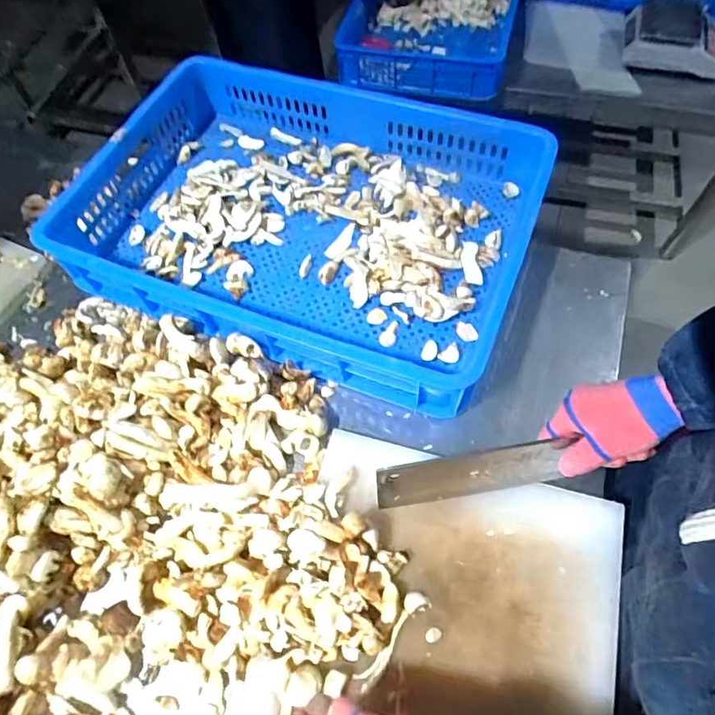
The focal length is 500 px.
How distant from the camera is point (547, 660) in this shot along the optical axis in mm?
452

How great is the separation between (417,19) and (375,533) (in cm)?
161.9

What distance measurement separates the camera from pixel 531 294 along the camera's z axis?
642 millimetres

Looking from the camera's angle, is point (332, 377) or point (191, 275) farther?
point (191, 275)

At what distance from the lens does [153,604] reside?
19.31 inches

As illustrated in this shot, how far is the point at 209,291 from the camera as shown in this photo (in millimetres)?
683

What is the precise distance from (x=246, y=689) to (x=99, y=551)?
20.8cm

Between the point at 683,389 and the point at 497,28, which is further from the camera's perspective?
the point at 497,28

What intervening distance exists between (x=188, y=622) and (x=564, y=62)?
1.492 meters

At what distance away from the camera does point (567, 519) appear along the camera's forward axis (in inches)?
19.91

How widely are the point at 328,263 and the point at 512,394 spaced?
0.291m

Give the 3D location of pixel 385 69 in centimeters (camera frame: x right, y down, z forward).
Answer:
(7.4, -76.6, 131.8)

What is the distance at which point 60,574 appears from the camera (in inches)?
20.02

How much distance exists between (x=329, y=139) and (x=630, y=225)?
4.086 ft

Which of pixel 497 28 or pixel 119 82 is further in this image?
pixel 119 82

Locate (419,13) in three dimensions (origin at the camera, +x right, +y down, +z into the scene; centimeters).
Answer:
(19.2, -106.6, 153.3)

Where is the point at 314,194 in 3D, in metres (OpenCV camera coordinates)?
(-0.064, -0.243, 0.740)

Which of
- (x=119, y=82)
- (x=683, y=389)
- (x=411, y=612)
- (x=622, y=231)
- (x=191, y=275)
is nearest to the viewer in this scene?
(x=683, y=389)

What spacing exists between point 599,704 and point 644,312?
1491mm

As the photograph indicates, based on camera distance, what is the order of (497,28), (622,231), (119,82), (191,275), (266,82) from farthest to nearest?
(119,82) > (622,231) > (497,28) > (266,82) > (191,275)

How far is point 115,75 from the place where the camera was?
6.792 ft

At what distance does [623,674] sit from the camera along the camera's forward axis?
0.456m

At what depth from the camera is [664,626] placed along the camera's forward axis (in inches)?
14.56
